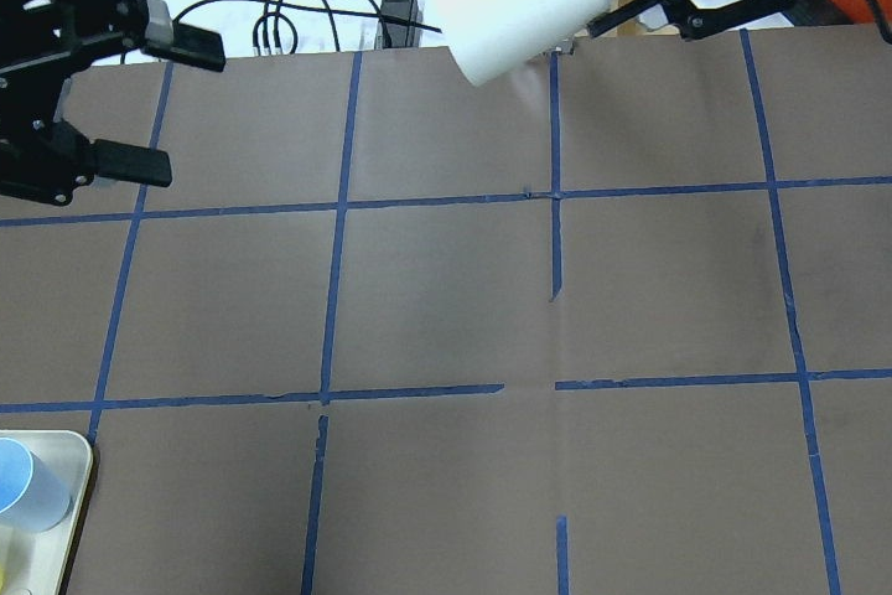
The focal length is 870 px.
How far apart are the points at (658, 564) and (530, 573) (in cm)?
11.9
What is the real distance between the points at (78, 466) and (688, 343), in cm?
63.1
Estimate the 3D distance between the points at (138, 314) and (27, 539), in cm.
25.9
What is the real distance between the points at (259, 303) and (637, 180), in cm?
44.4
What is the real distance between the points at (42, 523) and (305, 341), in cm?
30.5
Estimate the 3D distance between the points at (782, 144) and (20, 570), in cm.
91.6
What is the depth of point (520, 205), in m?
0.983
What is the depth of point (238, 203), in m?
1.000
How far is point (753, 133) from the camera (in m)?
0.999
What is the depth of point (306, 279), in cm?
95.2
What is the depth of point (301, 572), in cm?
81.9
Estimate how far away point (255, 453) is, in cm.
87.3
